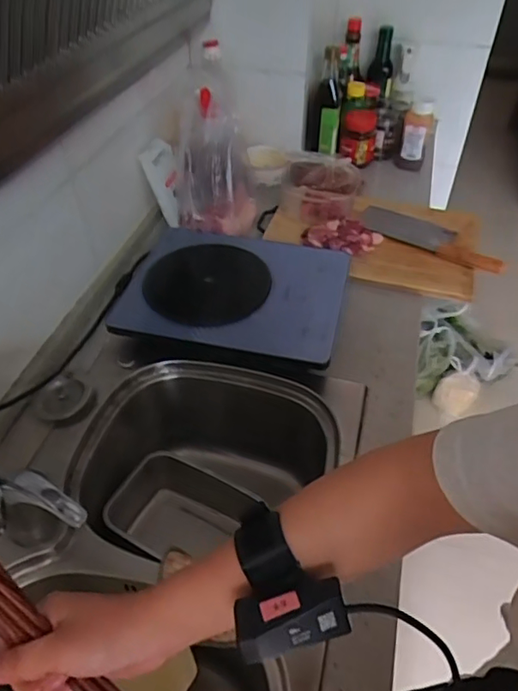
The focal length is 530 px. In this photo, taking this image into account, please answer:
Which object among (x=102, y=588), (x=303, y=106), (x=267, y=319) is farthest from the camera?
(x=303, y=106)

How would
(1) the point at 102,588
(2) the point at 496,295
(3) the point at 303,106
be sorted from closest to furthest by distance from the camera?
(1) the point at 102,588 < (3) the point at 303,106 < (2) the point at 496,295

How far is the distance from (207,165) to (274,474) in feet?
1.779

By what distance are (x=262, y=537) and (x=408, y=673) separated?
0.929m

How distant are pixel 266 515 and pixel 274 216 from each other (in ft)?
2.523

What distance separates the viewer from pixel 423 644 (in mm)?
1086

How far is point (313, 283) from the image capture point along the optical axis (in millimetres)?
863

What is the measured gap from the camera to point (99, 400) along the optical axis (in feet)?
2.460

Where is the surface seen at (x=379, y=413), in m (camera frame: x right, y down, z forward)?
(0.174, 0.098, 0.770)

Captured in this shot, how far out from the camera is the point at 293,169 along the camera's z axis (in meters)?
1.151

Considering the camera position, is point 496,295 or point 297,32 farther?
point 496,295

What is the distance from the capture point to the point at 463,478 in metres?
0.312

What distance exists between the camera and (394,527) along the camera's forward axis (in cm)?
35.0

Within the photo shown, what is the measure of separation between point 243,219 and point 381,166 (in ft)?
1.255

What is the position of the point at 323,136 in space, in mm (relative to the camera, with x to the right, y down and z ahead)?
(141, -454, 1160)

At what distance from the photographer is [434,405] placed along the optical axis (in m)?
1.670

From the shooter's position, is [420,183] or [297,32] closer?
[297,32]

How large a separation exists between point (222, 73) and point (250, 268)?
46.7 centimetres

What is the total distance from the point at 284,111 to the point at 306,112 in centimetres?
4.7

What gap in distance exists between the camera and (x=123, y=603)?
1.183ft

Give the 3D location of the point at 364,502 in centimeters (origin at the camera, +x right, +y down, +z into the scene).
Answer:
(6.9, 10.3, 34.9)

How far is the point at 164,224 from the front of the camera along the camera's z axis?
1.015 m

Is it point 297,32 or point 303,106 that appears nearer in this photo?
point 297,32
